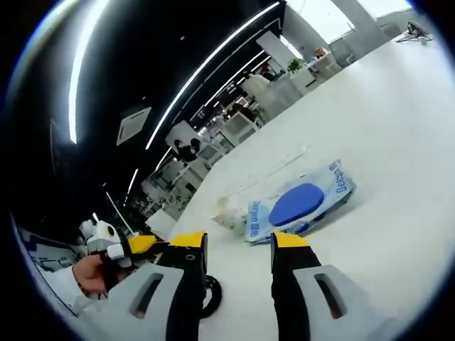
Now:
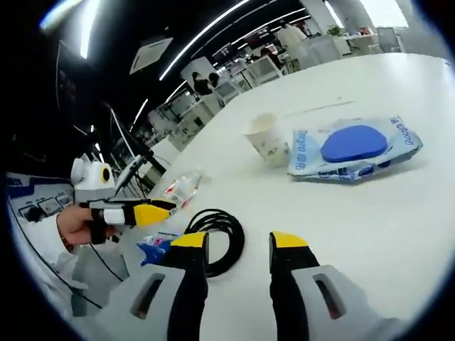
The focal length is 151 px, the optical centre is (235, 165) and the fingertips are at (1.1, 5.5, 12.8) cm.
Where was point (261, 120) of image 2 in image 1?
[220, 202]
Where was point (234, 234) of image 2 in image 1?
[214, 288]
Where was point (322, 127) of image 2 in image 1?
[271, 194]
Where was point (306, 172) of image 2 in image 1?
[258, 238]
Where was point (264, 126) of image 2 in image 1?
[222, 208]
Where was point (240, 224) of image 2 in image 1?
[217, 283]
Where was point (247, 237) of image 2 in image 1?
[224, 291]
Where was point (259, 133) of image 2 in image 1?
[218, 215]
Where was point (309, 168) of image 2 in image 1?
[260, 234]
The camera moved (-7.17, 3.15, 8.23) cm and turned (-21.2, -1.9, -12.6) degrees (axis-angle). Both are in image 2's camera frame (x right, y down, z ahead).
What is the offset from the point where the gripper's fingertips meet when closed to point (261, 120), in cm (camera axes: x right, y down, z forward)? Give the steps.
Same point in image 1: (220, 202)
Lens distortion: small
Corrected for the turn = (220, 202) rotated by (21.2, 1.9, 12.6) degrees = (224, 142)
Parallax in x = 224 - 261 = -37 px
Pixels from centre = 224 - 235 = -11 px
Depth = (focal length · move right - pixels from centre · move ahead) / parallax = (151 · (-7.17) - (-11) · 8.23) / (-37) = (-1082.67 - (-90.53)) / (-37) = -992.14 / (-37) = 26.8 cm
Right of the camera ≈ 4.7 cm
Down from the camera ≈ -8.3 cm
Offset = (right, down, depth) - fingertips = (4.7, -8.3, 26.8) - (1.1, 5.5, 12.8) = (3.6, -13.8, 14.0) cm
Between the fingers? no
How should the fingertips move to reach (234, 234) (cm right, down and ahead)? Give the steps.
Same point in image 1: (214, 288)
Lens distortion: too large to triangulate
Estimated depth ≈ 19.7 cm
Right of the camera ≈ -0.1 cm
Down from the camera ≈ 9.8 cm
Offset = (right, down, depth) - fingertips = (-0.1, 9.8, 19.7) - (1.1, 5.5, 12.8) = (-1.2, 4.3, 6.9) cm
Between the fingers? no
